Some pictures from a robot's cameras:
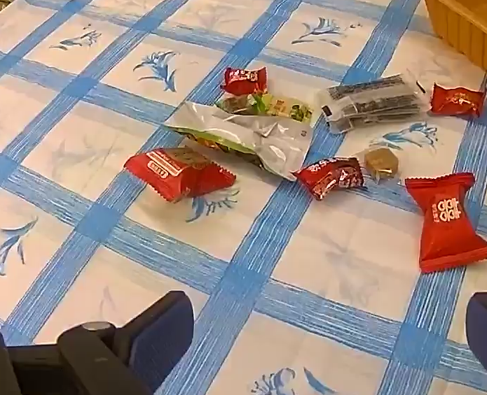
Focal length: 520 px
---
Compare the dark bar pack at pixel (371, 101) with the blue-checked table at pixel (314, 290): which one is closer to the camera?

The closer one is the blue-checked table.

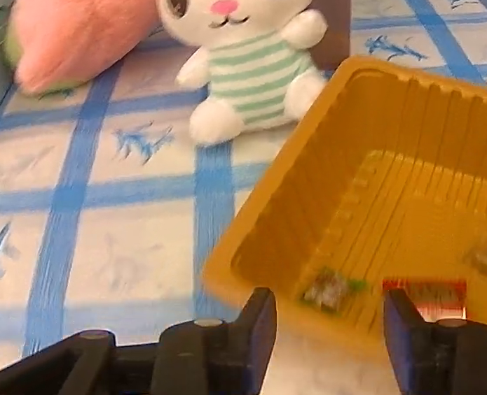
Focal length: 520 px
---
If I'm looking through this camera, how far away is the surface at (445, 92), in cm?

Around 33.6 centimeters.

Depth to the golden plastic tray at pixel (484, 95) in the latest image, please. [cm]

Close to 32.4 centimeters.

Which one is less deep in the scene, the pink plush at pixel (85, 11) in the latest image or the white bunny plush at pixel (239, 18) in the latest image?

Pretty sure it's the white bunny plush.

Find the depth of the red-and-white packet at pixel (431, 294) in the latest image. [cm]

It's 27.2 centimeters away.

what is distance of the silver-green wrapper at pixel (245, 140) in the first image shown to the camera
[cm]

About 38.4 centimeters from the camera.

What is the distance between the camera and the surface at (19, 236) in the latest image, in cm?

Roughly 37.6 centimeters.

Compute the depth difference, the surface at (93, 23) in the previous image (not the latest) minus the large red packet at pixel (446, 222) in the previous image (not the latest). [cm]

It's 22.4 centimeters farther away.

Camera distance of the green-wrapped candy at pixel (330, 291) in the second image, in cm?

Somewhere near 29.9 centimeters.

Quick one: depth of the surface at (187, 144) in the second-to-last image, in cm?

Estimated at 41.7 centimeters.

